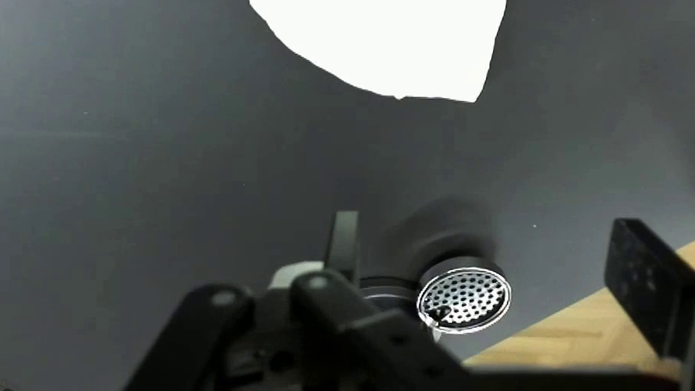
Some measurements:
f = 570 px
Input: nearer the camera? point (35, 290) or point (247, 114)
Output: Point (247, 114).
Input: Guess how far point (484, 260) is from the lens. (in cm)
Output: About 52.5 centimetres.
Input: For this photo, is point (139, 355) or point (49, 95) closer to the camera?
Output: Point (49, 95).
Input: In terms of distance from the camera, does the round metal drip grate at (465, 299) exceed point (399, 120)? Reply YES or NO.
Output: YES.
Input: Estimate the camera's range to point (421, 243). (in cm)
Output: About 53.4 centimetres.
